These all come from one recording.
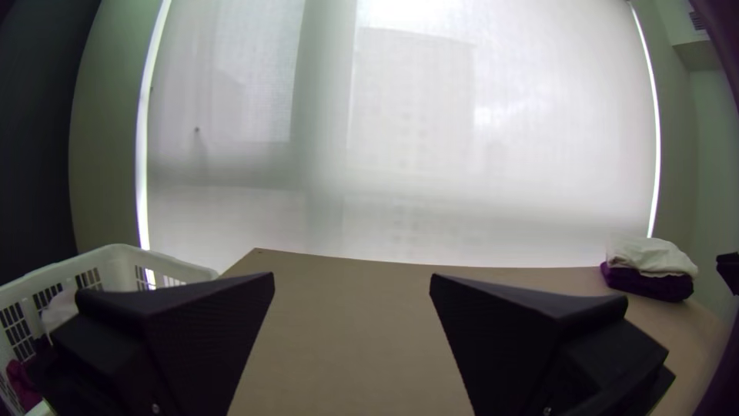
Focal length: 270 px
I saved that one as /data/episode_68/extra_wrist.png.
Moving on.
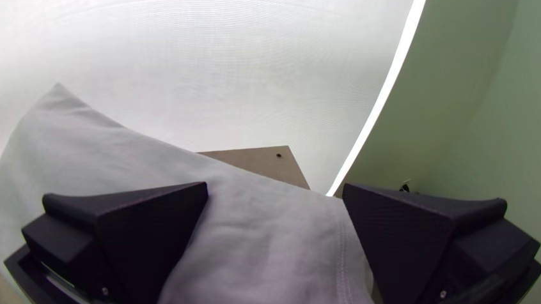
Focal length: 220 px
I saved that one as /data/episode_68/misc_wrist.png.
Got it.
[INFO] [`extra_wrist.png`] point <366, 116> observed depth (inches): 22.0
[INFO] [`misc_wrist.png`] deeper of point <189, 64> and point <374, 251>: point <189, 64>
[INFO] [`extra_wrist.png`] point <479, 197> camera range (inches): 22.8
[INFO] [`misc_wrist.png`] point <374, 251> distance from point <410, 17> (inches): 18.2
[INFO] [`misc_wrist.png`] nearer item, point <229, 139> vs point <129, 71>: point <129, 71>
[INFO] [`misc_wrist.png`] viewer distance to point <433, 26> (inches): 13.0
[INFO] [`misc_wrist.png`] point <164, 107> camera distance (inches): 12.1
